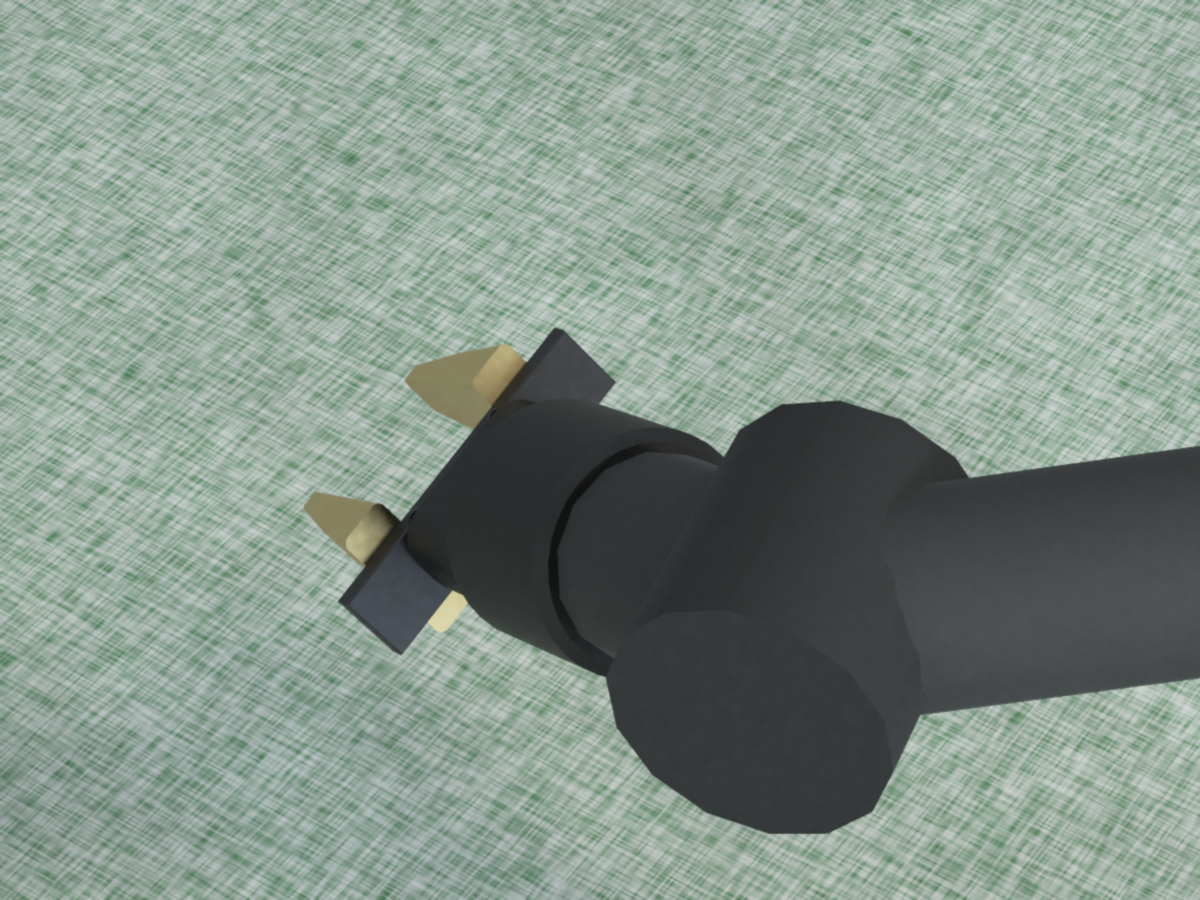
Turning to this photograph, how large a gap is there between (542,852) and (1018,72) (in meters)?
0.52

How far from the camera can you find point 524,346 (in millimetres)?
1667

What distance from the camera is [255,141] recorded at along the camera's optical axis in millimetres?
1759

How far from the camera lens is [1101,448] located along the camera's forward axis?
1.64 meters

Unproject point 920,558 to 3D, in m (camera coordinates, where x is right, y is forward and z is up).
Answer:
(0.071, 0.882, -0.024)

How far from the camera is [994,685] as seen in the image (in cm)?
88.8

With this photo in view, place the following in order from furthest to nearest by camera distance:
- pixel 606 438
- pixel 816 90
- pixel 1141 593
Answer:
pixel 816 90 > pixel 606 438 > pixel 1141 593

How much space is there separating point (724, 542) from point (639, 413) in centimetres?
75.6

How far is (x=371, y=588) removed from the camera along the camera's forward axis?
1.03 m

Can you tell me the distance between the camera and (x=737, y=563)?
876 millimetres

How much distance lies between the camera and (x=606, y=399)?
1.65 meters

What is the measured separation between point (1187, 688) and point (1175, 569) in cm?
67.6

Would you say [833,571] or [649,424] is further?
[649,424]

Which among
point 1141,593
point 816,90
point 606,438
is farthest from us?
point 816,90

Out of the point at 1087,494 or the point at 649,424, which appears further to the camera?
the point at 649,424

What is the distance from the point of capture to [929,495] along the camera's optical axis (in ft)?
2.94

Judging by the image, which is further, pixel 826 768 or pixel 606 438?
pixel 606 438

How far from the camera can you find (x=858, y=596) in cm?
87.4

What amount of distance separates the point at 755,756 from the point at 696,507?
0.200 ft

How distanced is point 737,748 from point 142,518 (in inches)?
28.61

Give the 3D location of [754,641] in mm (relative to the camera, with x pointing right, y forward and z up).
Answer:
(34, 866, -42)

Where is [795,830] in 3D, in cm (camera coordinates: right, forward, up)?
(4.4, 90.1, -8.6)

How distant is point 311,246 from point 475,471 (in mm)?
733
